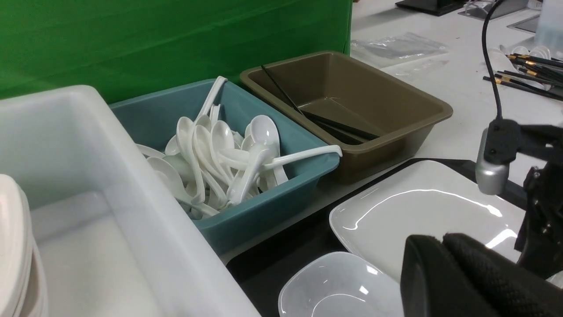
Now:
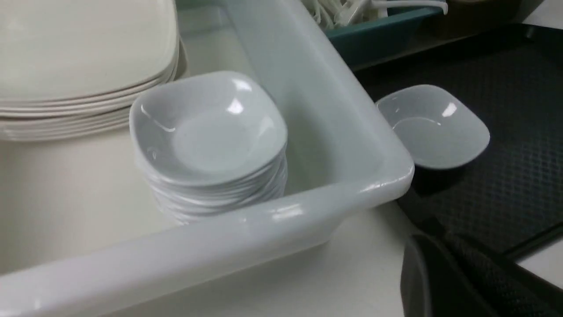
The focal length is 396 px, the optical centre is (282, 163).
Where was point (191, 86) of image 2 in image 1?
out of view
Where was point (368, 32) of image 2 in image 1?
[262, 207]
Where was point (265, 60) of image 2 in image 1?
[146, 261]
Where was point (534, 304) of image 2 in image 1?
on the gripper
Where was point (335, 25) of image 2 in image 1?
[228, 203]
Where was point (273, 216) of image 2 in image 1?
out of view
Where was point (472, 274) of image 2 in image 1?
on the gripper
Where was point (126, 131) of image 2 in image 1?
out of view
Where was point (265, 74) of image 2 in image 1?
[150, 276]
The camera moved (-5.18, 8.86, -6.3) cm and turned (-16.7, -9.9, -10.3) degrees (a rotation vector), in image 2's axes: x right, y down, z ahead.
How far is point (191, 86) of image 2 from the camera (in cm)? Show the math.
In image 1: out of view, so can't triangulate
Depth by eye ≈ 37.3 cm
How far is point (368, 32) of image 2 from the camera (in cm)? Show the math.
In image 1: (262, 207)
Lens distortion: small
Corrected for the turn = (262, 207) rotated by (16.7, 9.9, 10.3) degrees = (334, 93)
Parallax in y = 93 - 32 = 61 px
Pixels from centre = 93 - 163 = -70 px
Depth = (focal length × move down - pixels from centre × move ahead) / parallax = (396 × 8.86 - (-70) × (-6.3)) / 61 = (3508.56 - 441) / 61 = 3067.56 / 61 = 50.3 cm
